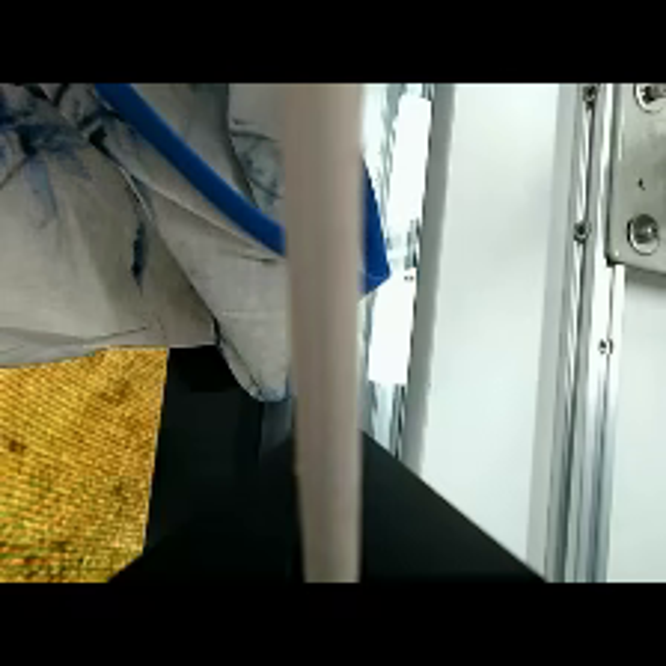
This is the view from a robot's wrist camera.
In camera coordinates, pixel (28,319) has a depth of 0.21 meters.
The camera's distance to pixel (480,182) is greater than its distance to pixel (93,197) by 0.11 meters.
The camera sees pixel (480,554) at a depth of 0.07 meters.
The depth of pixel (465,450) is 0.32 meters.
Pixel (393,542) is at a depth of 0.08 meters.
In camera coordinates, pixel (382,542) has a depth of 0.08 meters.
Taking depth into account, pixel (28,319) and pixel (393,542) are 0.17 meters apart.
